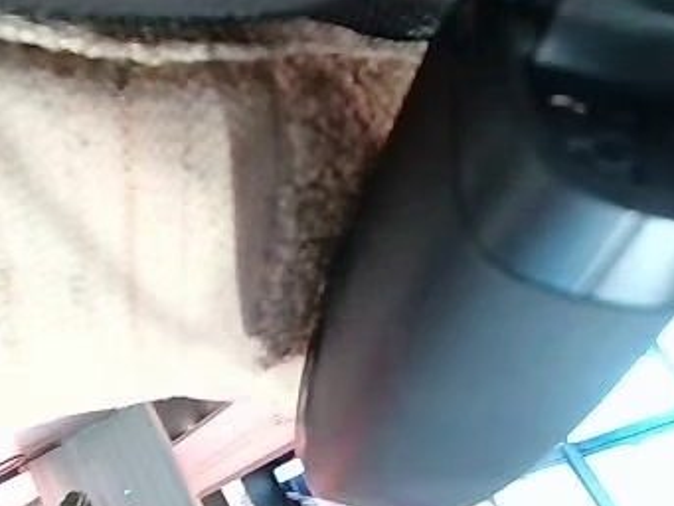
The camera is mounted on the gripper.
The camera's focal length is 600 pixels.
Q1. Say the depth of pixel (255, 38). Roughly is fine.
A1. 3 in.

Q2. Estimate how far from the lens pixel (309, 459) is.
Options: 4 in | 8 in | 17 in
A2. 4 in

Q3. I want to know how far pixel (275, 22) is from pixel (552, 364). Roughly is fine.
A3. 2 in.

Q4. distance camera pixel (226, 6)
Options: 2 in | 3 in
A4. 3 in

